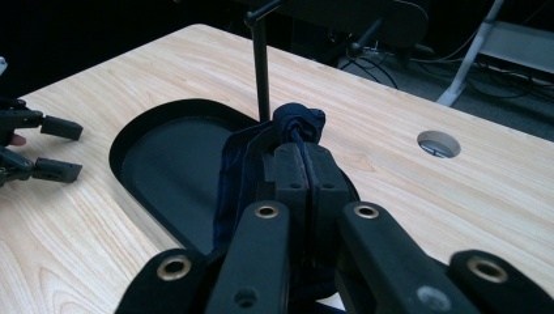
Give a pixel on the dark blue cloth, and its distance along the optical axis in cm.
(297, 123), 12.5 cm
